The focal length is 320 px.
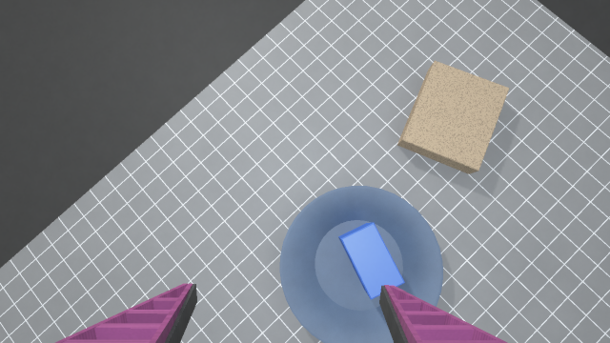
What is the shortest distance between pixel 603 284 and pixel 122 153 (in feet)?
4.068

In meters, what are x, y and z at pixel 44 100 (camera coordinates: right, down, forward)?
(-0.953, -0.260, 1.157)

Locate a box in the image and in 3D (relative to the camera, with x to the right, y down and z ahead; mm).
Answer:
[454, 117], at (158, -57, 336)

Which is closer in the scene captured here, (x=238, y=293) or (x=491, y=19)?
(x=238, y=293)

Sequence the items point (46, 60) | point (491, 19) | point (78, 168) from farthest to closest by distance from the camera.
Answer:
point (46, 60) → point (78, 168) → point (491, 19)

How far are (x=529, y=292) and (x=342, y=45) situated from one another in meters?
0.339

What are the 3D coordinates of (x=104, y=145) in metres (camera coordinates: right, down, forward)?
(-0.708, -0.092, 1.116)

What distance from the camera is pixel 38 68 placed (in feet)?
3.871

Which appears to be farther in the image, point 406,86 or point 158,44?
point 158,44

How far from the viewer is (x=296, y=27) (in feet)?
1.277

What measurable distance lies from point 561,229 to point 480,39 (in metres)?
0.230

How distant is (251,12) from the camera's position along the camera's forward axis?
3.843ft

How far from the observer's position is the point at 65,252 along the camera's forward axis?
1.176 ft

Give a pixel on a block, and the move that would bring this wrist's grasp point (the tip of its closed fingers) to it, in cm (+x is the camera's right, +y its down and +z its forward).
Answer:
(371, 259), offset (6.6, 3.7, 17.5)

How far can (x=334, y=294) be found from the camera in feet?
1.090

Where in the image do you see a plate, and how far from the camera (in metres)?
(331, 273), 0.336 metres

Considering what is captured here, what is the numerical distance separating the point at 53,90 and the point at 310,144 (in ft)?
4.109

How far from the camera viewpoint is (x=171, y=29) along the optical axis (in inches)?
46.36

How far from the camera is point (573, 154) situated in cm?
34.7

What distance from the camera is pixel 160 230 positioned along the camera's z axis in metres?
0.357
